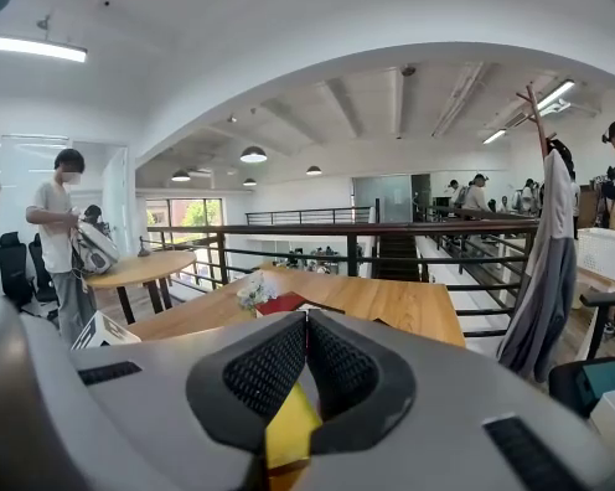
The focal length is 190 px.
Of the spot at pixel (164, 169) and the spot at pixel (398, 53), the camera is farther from the spot at pixel (164, 169).
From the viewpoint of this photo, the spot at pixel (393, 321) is 0.56 meters away.
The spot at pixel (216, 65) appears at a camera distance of 1.28 meters.
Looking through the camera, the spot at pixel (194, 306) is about 0.70 meters away.
